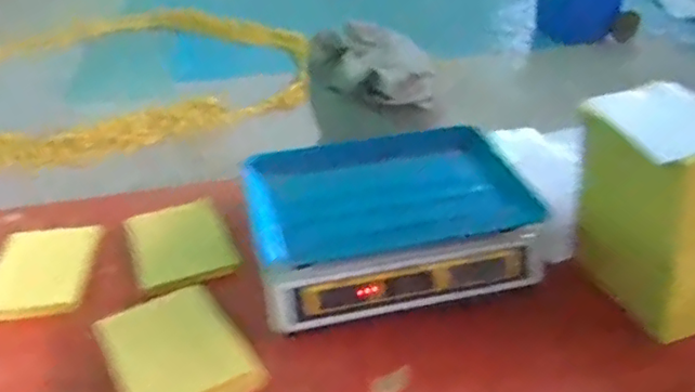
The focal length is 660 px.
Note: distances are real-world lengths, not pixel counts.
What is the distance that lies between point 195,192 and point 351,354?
381mm

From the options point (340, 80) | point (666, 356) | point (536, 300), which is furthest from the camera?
point (340, 80)

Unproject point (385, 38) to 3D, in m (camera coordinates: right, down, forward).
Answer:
(0.120, -0.494, 2.072)

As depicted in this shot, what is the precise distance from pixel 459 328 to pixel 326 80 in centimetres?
127.6

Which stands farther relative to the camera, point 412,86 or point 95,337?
point 412,86

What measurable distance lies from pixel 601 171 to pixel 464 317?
215 millimetres

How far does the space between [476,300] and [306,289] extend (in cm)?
19.6

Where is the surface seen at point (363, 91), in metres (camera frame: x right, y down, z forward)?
(0.043, -0.289, 1.832)

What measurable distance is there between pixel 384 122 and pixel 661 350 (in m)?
1.25

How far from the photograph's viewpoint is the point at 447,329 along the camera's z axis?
2.393 feet

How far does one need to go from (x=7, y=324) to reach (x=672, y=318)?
77.7 centimetres

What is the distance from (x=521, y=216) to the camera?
0.76 metres

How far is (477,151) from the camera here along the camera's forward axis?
82.9 cm

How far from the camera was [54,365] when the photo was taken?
2.219ft

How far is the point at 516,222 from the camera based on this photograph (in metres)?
0.76

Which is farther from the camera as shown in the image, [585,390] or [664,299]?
[664,299]

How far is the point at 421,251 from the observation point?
0.73m

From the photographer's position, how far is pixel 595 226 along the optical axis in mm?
742

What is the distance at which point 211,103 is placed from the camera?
2.72m

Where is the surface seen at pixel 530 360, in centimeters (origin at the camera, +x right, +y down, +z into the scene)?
(19.8, 17.7, 71.4)

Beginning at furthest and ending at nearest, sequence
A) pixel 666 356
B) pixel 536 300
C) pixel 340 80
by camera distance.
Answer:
pixel 340 80 → pixel 536 300 → pixel 666 356

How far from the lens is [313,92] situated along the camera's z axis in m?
1.99

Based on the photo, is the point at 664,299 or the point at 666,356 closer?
the point at 666,356
